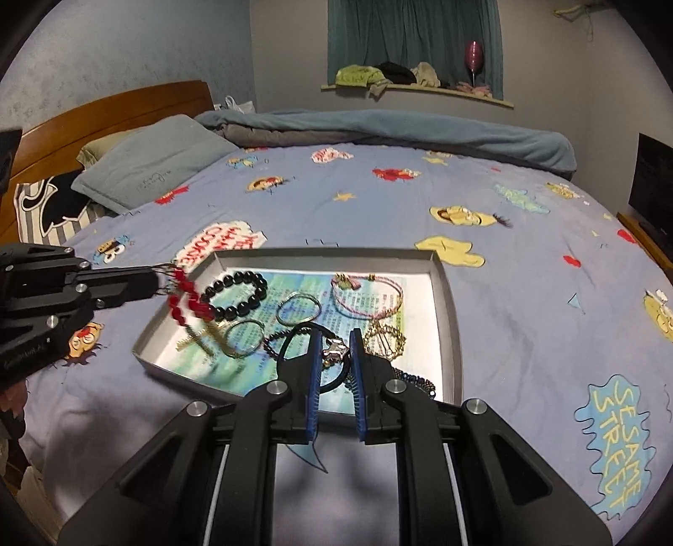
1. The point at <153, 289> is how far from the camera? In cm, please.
About 12.2 cm
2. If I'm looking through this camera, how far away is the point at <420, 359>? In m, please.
About 0.205 m
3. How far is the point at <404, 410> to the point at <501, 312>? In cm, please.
About 22.9 cm
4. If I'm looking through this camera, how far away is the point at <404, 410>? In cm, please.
About 6.8 cm
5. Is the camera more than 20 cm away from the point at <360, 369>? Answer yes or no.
No
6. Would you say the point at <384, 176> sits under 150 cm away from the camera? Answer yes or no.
Yes
